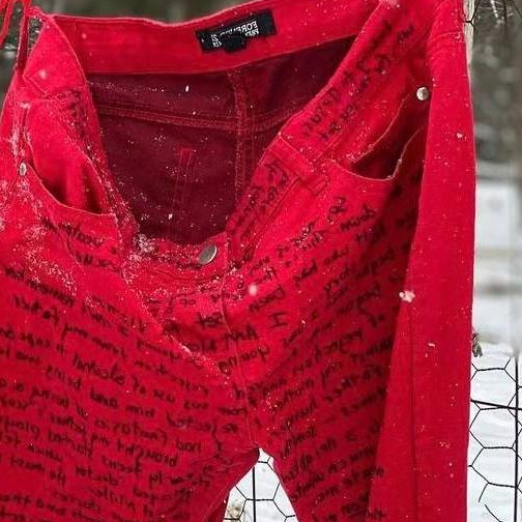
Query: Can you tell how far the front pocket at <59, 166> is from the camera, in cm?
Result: 126.3 centimeters
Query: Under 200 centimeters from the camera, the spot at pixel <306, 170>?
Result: yes
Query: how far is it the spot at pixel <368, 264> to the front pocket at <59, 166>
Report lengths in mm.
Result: 216 millimeters
